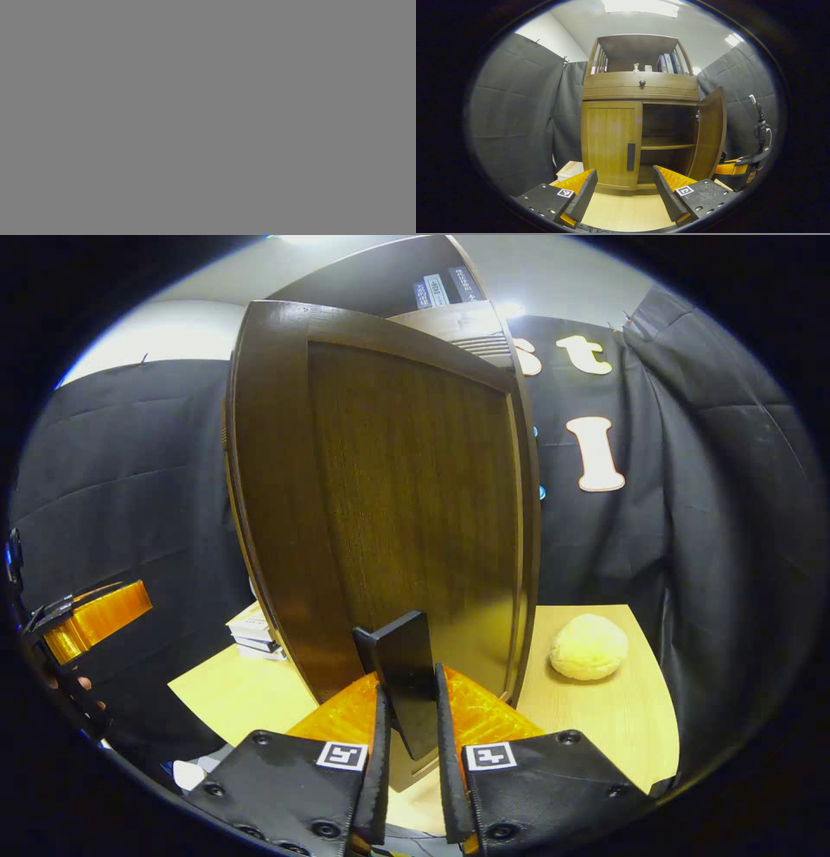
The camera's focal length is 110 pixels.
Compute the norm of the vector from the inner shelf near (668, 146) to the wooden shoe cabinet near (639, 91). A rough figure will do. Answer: Approximately 13 in
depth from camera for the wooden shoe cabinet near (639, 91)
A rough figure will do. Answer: Approximately 18 in
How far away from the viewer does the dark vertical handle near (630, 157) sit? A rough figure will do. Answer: Approximately 16 in
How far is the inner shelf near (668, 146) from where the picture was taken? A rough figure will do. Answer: Approximately 18 in
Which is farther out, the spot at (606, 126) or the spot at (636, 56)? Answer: The spot at (636, 56)
